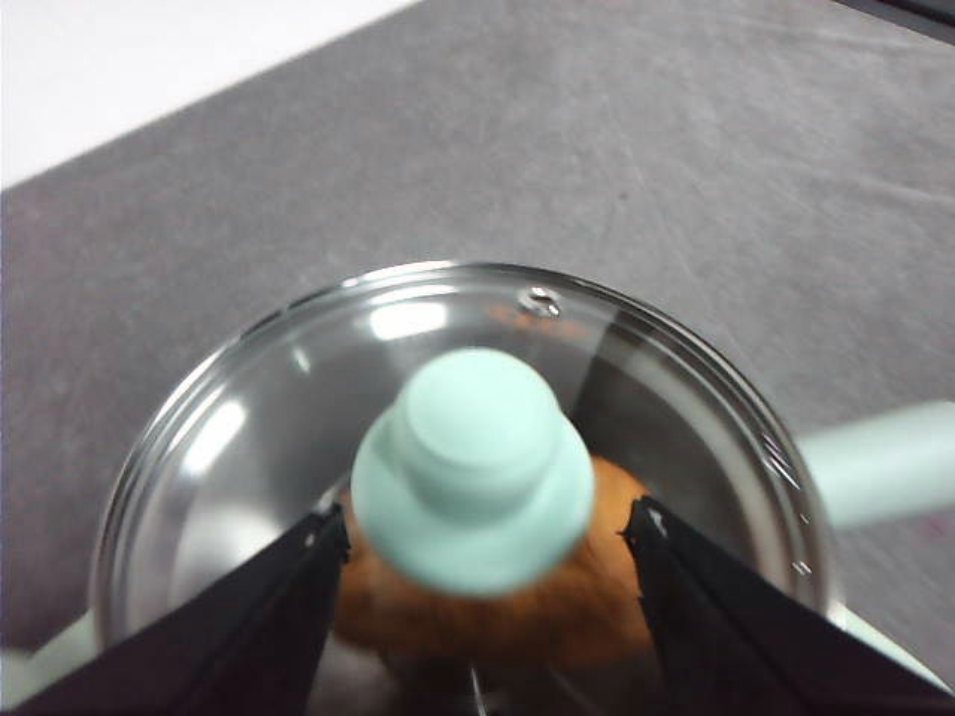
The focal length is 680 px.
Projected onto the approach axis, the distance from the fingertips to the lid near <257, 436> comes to 5.9 cm.
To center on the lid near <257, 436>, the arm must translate left.
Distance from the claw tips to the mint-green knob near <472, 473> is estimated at 1.2 cm.
